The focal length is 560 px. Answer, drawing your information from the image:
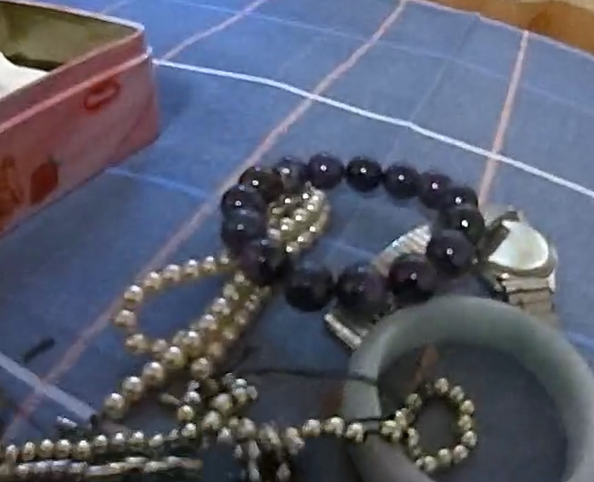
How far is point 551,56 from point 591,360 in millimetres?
258

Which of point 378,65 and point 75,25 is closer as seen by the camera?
point 75,25

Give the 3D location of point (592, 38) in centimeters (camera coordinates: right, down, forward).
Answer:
(40.6, -29.0, 65.7)

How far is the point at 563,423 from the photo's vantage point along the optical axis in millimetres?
136

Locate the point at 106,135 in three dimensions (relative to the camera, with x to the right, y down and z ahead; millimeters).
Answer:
(-74, -43, 208)

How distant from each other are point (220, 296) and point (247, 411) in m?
0.040

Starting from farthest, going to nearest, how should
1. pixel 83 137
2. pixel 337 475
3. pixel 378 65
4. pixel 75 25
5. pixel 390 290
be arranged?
pixel 378 65, pixel 75 25, pixel 83 137, pixel 390 290, pixel 337 475

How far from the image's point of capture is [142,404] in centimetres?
13.6

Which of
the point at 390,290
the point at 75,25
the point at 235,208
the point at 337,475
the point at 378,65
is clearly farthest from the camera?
the point at 378,65

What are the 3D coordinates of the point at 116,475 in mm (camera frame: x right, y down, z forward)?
(-43, 55, 118)

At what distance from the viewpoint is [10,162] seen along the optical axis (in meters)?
0.175

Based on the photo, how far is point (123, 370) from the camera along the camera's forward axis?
0.144 meters

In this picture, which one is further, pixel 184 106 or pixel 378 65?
pixel 378 65

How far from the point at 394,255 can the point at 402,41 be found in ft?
0.695

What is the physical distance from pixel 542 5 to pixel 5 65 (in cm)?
65.3

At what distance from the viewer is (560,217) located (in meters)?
0.211

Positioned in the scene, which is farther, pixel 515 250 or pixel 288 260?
pixel 515 250

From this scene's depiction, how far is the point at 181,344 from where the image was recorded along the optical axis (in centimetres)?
14.4

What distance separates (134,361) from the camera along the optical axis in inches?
5.76

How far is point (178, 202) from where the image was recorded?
200 millimetres

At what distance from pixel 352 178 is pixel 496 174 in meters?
0.074

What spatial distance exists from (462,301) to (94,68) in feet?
0.494

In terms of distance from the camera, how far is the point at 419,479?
4.40 inches
